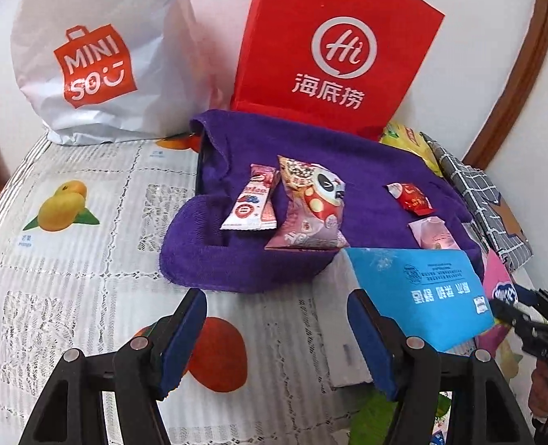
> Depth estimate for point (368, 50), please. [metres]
0.241 m
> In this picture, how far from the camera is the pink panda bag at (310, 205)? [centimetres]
18.7 cm
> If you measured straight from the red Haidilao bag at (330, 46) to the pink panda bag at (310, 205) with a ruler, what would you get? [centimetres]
20.5 cm
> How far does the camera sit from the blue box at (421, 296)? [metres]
0.140 m
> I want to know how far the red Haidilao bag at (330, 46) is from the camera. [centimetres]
23.8 cm
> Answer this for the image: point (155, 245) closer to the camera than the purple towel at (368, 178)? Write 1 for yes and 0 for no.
1
